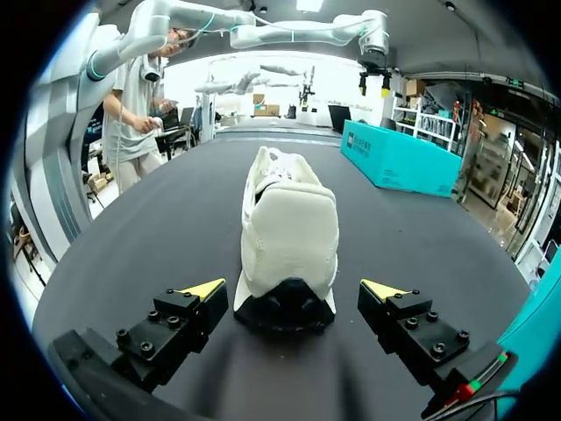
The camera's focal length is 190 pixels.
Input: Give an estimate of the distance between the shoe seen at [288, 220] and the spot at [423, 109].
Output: around 4240 mm
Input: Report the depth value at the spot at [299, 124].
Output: around 1667 mm
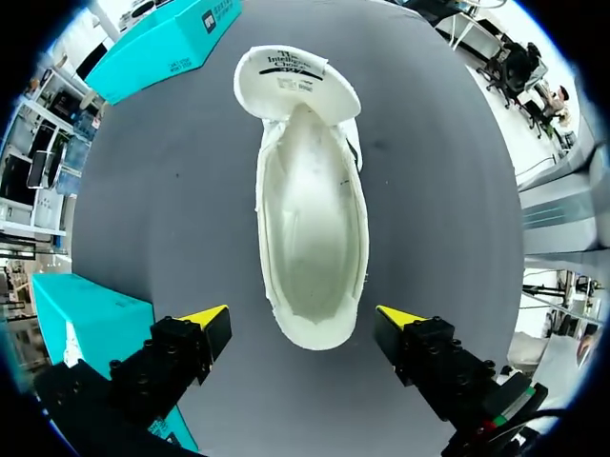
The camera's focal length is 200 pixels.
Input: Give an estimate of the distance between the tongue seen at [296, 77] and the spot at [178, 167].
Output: around 226 mm
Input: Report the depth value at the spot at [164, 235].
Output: around 219 mm
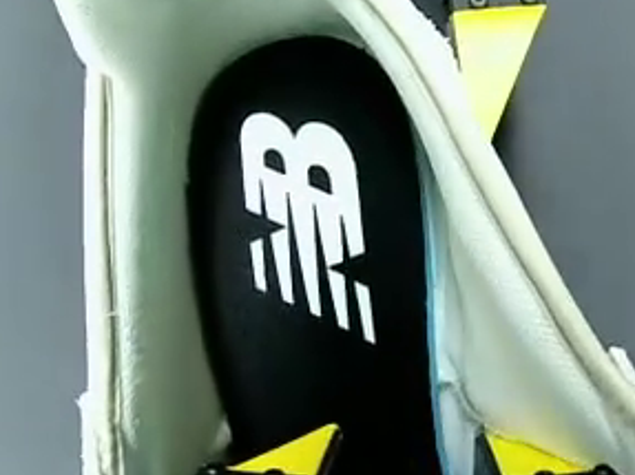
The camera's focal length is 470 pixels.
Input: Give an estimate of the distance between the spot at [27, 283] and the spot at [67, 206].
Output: around 48 mm
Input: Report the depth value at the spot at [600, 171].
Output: around 128 mm
